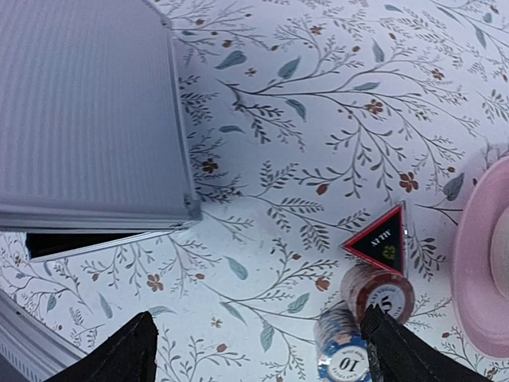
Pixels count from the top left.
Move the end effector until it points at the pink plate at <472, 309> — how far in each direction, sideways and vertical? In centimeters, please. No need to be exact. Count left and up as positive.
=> (-20, -9)
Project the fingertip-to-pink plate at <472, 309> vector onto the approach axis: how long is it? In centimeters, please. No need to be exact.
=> 5
